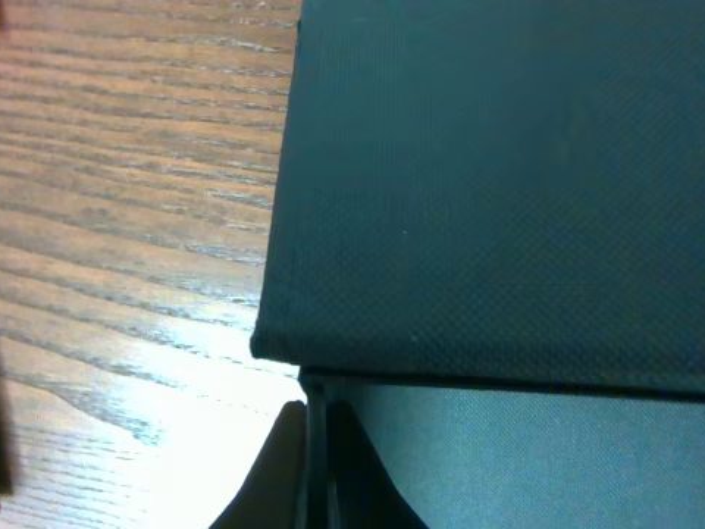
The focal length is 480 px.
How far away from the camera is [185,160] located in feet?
0.495

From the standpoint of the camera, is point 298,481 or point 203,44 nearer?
point 298,481

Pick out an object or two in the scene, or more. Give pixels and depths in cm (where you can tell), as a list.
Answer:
- wooden table (124, 221): 15.4 cm
- black box (535, 191)

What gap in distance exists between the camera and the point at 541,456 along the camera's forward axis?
148 mm

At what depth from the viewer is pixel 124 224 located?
15.4 centimetres

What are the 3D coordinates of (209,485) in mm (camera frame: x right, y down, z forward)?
(-49, 76, 161)

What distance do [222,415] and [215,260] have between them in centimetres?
5.2

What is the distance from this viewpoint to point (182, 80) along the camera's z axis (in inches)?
5.86

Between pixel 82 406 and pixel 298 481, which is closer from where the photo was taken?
pixel 298 481

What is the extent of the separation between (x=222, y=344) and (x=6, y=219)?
3.49 inches

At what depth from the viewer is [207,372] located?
0.157m

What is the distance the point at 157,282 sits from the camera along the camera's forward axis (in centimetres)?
15.5

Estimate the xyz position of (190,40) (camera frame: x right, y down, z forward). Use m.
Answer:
(-0.052, -0.072, 0.148)

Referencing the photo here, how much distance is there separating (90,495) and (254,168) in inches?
5.17

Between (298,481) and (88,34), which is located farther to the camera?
(88,34)

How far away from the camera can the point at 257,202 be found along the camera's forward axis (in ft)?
0.495

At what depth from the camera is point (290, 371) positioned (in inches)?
6.11

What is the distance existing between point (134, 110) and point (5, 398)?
11.4 centimetres
